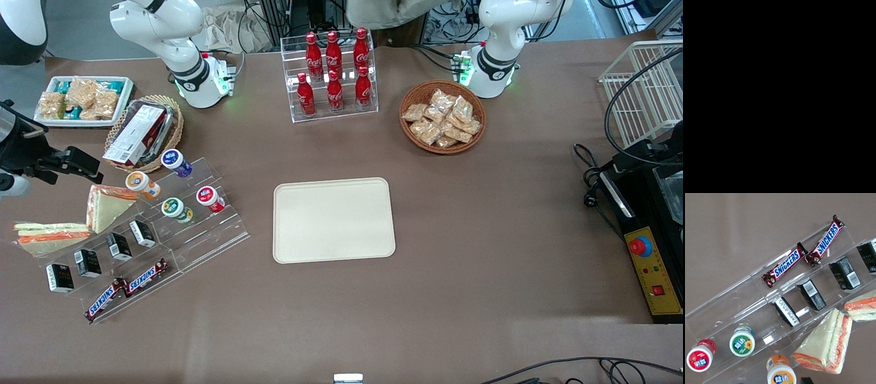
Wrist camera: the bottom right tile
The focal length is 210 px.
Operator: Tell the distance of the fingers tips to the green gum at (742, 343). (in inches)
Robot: 11.6 inches
